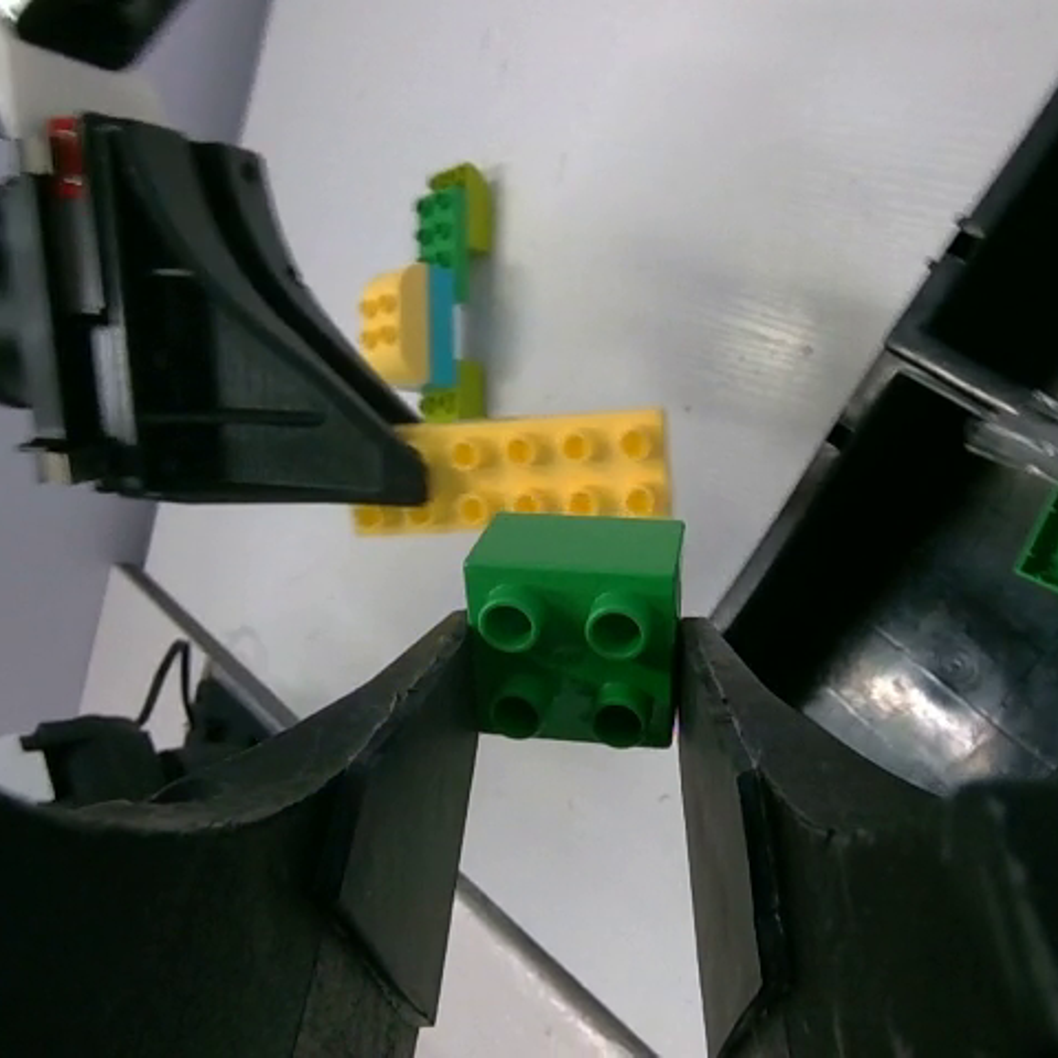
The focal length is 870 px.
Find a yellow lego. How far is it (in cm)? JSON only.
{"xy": [395, 320], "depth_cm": 44.4}
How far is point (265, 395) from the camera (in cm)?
23.9
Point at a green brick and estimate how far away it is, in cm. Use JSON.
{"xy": [444, 243], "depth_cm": 47.9}
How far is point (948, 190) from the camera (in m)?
0.33
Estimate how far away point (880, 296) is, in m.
0.35
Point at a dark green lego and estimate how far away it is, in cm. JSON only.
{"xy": [571, 596], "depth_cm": 12.9}
